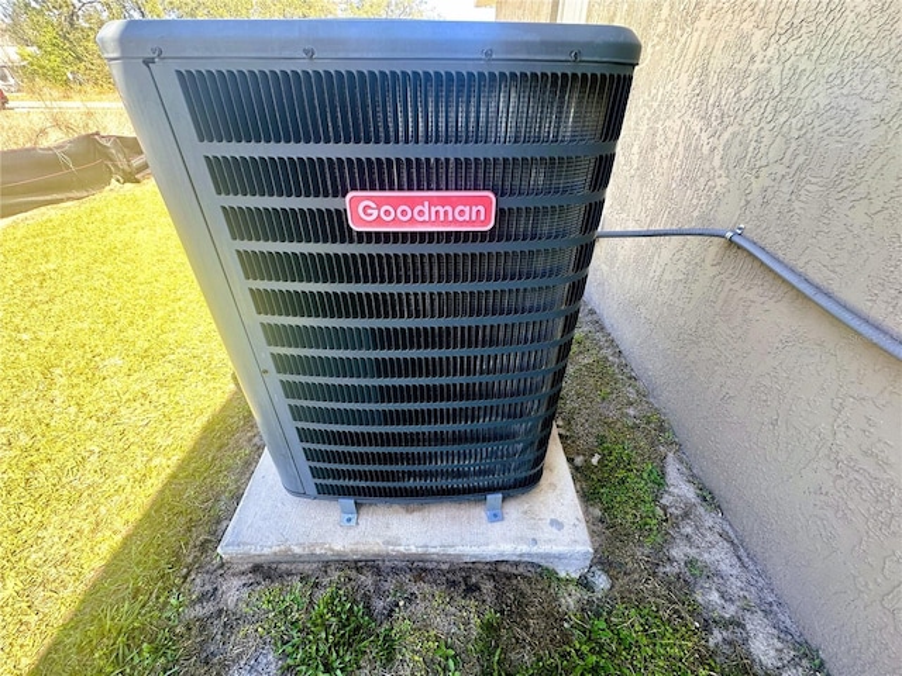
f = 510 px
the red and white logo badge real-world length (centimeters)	23
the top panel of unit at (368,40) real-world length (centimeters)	74
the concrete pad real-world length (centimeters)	87
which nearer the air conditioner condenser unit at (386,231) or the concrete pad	air conditioner condenser unit
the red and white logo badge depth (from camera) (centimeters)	81
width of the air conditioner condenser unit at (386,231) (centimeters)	74
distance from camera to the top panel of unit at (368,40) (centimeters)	70
